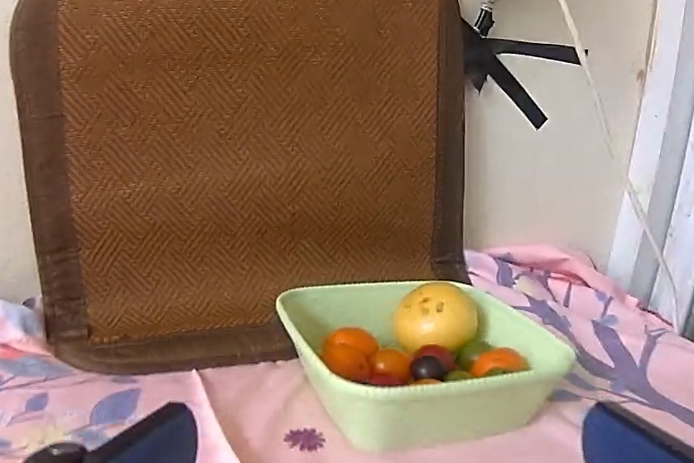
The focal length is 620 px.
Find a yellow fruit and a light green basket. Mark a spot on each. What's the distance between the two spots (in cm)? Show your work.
Yellow fruit: at (435, 314), depth ≈ 45.5 cm
Light green basket: at (380, 418), depth ≈ 34.1 cm
Difference in the image plane ≈ 6.2 cm
Depth difference = 45.5 - 34.1 = 11.4 cm
Distance = √(difference in the image plane² + depth difference²) = √(6.2² + 11.4²) = 13.0 cm
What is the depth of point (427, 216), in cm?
57.7
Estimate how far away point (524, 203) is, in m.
0.662
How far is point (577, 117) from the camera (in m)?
0.655
